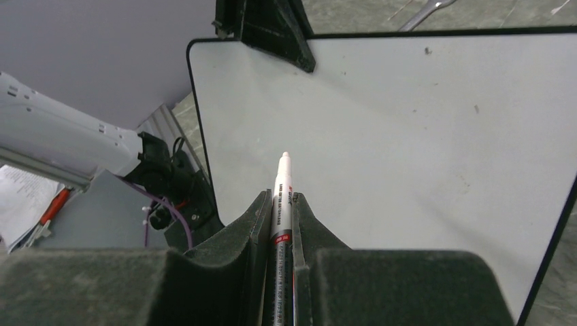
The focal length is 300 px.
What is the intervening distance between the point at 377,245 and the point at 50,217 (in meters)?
0.851

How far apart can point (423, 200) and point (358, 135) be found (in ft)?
0.298

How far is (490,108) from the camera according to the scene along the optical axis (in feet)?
0.769

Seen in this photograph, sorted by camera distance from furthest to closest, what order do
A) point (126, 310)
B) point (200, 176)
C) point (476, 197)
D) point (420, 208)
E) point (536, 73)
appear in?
1. point (200, 176)
2. point (420, 208)
3. point (476, 197)
4. point (536, 73)
5. point (126, 310)

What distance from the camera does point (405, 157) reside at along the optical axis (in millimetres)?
287

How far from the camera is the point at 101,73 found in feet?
2.151

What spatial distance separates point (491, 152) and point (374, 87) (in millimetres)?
114

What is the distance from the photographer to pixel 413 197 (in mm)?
296

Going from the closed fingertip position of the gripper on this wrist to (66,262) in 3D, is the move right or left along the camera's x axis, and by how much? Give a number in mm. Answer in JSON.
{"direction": "left", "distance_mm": 20}

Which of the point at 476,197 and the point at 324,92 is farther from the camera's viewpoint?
the point at 324,92

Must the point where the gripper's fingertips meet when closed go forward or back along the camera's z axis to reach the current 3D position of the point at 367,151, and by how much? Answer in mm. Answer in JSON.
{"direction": "forward", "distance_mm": 158}

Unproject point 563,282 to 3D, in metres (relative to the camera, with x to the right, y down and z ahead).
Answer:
(0.293, 0.131, 0.318)

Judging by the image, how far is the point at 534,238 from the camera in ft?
0.800

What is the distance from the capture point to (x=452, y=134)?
25.6 cm

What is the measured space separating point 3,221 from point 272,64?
0.982 meters

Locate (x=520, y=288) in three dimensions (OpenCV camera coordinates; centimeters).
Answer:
(20.6, 11.5, 26.4)

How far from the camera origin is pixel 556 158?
220 mm

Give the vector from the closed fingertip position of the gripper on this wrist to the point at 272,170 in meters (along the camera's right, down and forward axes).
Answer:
(-0.022, -0.007, 0.241)

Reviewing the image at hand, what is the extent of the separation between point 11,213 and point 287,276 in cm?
109.0

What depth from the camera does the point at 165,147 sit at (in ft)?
1.762

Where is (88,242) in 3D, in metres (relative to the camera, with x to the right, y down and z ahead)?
(-0.473, 0.186, 0.675)

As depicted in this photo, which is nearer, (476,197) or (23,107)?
(476,197)

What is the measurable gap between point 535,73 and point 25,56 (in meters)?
0.793

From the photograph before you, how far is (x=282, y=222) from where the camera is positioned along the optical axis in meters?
0.119

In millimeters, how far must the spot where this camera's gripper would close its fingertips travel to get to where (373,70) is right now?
179

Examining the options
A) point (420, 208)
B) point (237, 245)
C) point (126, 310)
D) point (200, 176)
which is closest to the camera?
point (126, 310)
